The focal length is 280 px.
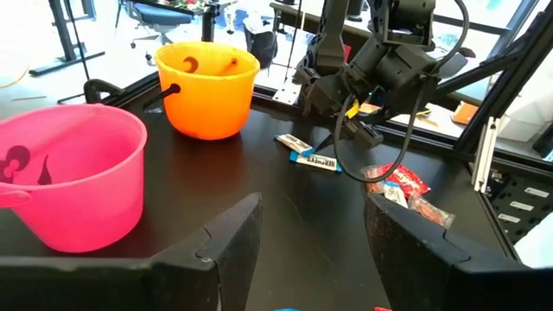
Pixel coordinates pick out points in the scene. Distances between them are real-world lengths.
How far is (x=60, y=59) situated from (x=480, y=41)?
4.062 metres

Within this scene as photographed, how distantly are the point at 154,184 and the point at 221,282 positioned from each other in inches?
15.18

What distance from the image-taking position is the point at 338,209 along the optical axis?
0.428 m

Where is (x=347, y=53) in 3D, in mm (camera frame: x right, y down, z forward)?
(229, -346, 926)

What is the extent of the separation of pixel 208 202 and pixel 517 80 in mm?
584

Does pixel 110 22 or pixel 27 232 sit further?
pixel 110 22

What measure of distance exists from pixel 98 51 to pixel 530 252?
12.616 feet

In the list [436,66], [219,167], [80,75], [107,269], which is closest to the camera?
[107,269]

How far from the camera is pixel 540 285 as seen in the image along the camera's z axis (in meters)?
0.039

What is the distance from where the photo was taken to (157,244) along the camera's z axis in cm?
33.4

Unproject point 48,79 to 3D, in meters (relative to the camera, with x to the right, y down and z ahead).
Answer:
(-1.865, -0.635, 2.243)

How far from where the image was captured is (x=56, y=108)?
1.050 feet

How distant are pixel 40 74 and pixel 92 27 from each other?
1392mm

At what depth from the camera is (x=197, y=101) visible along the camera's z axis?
0.438 meters

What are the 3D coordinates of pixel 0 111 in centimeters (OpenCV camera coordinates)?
(-180.7, -30.1, 180.1)

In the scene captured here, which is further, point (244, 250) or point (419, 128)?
point (419, 128)

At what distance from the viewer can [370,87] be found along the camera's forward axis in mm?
421

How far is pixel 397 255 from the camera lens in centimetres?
7.9

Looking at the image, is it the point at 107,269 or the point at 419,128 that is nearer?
the point at 107,269

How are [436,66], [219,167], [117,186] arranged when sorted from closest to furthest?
[117,186] < [436,66] < [219,167]

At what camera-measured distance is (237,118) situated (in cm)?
49.4

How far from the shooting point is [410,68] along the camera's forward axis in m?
0.349

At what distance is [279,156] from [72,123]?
310mm
